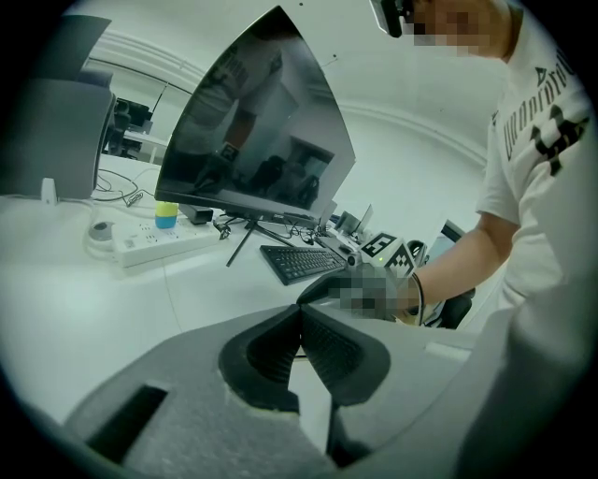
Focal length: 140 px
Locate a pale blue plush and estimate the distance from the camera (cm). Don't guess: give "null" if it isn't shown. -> null
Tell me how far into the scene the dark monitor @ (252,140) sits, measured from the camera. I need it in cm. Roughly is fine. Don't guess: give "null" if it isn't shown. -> 22
